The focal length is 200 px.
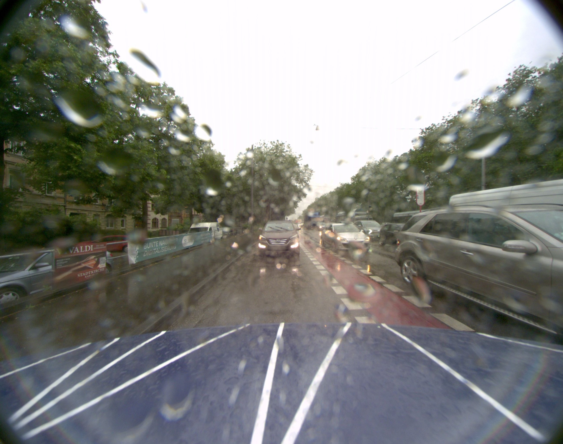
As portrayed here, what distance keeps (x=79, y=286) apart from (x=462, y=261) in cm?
763

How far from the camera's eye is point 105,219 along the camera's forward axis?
98.6 ft

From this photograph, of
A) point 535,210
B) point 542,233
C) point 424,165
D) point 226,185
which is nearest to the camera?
point 542,233

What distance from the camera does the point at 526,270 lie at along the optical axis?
2.33 meters

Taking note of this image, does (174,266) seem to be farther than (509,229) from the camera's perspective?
Yes

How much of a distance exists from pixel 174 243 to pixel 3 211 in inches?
321

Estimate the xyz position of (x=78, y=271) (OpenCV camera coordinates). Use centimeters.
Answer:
(-456, 107, 442)

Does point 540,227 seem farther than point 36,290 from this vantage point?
No

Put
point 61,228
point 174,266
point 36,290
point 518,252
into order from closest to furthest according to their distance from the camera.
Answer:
point 518,252 → point 36,290 → point 174,266 → point 61,228

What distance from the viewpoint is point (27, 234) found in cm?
1487

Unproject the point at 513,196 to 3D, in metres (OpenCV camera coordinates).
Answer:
(6.10, -0.75, 5.22)

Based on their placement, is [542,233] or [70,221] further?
[70,221]

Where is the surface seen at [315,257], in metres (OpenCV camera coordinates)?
(1.56, 1.55, 9.36)

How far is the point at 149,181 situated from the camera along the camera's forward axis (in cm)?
1155

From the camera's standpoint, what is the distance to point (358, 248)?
919 centimetres

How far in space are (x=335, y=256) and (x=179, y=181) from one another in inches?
700

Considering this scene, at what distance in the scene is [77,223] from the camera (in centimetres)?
1825

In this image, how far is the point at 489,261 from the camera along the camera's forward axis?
2.80 m

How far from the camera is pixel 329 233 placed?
10678 mm

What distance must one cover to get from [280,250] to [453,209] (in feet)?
21.2

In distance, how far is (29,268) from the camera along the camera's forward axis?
517cm

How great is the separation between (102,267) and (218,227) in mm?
16638

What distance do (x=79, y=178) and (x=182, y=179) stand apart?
1335 cm
